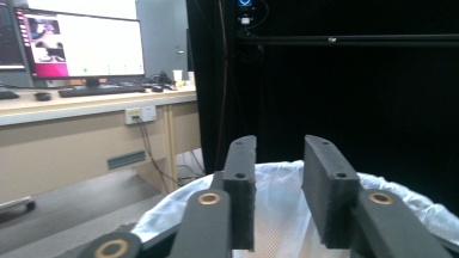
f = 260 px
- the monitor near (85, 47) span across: 0.35 m.
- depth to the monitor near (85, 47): 1.50 m.
